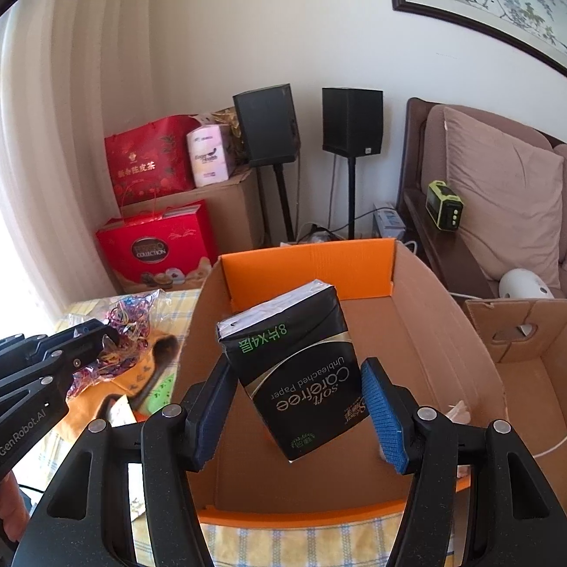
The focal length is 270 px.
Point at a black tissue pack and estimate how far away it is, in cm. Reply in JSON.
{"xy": [289, 349], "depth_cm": 10.1}
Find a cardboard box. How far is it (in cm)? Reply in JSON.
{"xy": [231, 201], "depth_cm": 64.5}
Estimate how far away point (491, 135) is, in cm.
57.3
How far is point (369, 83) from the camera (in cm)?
71.0
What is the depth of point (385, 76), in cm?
68.5
